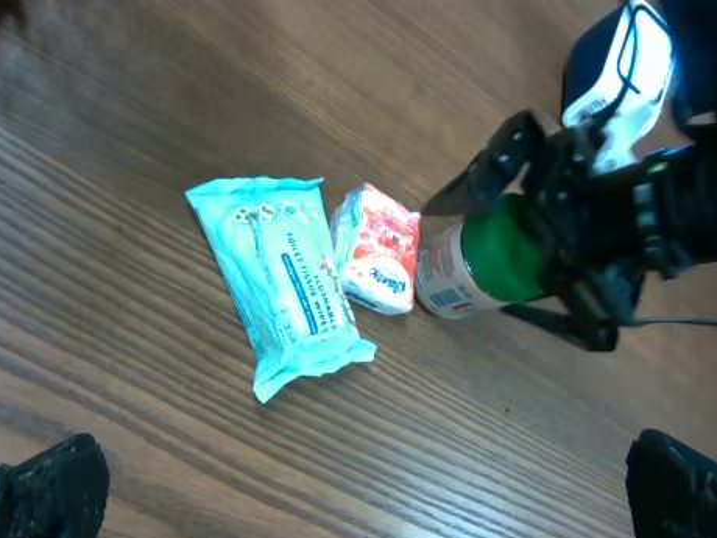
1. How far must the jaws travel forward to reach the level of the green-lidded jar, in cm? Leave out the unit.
20.5
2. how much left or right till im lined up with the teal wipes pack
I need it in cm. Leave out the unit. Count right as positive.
-4.7
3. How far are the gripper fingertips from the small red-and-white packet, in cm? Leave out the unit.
22.3
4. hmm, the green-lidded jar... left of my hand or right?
right
